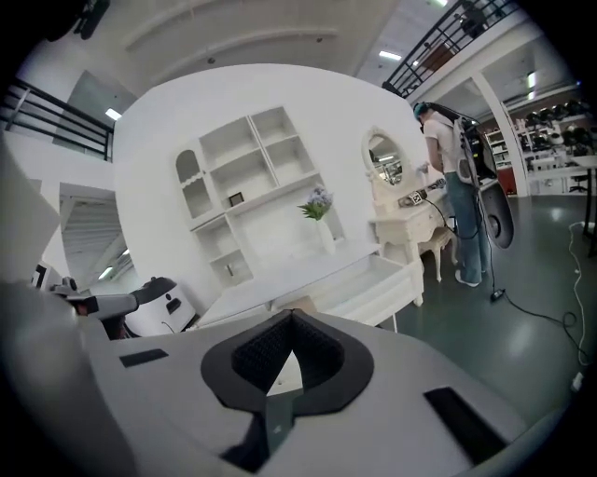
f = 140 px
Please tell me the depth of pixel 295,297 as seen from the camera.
645 millimeters
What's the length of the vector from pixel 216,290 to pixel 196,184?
887 millimeters
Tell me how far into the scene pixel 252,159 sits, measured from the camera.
962 millimeters
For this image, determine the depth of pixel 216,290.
1122 millimeters
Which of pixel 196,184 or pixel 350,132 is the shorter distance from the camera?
pixel 196,184
